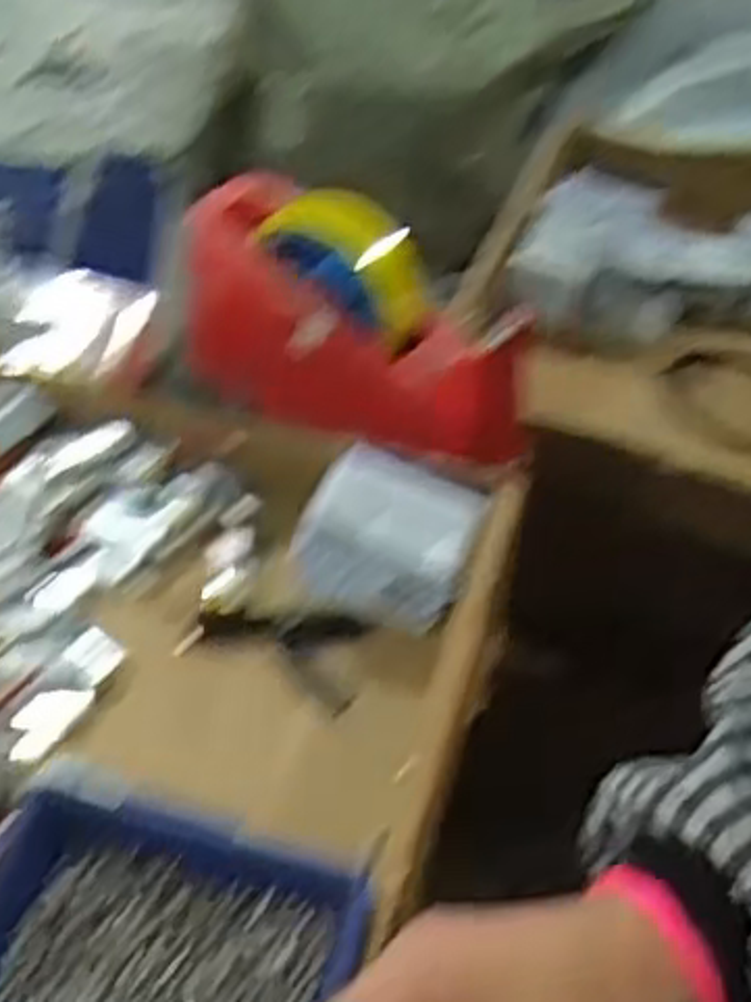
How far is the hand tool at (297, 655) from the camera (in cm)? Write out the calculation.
Edges: (189, 628), (353, 696)
Physical size parallel to the image plane ≈ 8.4 cm
Size in the image = √((353 − 189)² + (696 − 628)²) = 178 px
Focal length ≈ 1350 px
Distance from the camera = focal length × physical size / size in the image = 1350 × 8.4 / 178 = 63.7 cm
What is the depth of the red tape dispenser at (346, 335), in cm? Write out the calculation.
Edges: (185, 265), (523, 353)
Physical size parallel to the image plane ≈ 17.8 cm
Size in the image = √((523 − 185)² + (353 − 265)²) = 349 px
Distance from the camera = focal length × physical size / size in the image = 1350 × 17.8 / 349 = 68.9 cm
